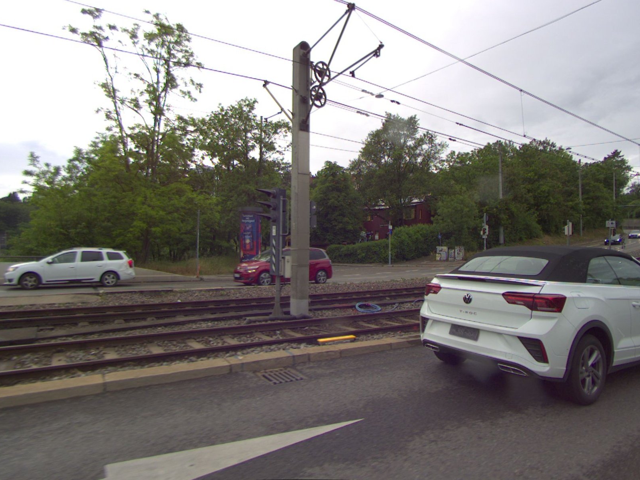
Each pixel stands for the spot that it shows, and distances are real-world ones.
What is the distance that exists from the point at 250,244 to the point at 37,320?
17947 mm

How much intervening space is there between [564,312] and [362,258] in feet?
120

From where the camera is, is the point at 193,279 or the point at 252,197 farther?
the point at 252,197

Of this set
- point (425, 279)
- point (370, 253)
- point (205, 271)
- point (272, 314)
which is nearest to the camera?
point (425, 279)

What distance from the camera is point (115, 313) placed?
9.66m

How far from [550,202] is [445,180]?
13878 mm

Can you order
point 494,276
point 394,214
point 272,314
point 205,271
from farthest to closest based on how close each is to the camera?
point 394,214
point 205,271
point 272,314
point 494,276

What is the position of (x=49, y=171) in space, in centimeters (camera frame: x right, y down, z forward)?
(-1349, -329, 1921)

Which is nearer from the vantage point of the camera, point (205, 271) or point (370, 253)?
point (205, 271)

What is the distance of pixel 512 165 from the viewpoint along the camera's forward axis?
151ft

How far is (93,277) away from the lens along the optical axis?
1522cm

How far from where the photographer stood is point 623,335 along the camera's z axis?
4.37 meters

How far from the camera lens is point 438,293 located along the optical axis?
3.54m

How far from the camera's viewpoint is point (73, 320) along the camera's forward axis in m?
7.97

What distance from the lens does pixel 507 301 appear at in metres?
3.38

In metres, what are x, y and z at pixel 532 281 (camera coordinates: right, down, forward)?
(1.91, 0.36, 3.61)

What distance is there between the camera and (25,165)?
65.8 feet

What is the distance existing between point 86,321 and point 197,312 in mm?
2374

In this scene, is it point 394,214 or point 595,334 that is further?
point 394,214

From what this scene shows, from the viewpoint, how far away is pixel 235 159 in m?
37.2

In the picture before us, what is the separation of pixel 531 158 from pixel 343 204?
86.0 feet

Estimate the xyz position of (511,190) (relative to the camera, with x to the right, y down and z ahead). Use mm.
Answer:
(22303, -5518, 46744)

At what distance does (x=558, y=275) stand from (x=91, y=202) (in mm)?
20969
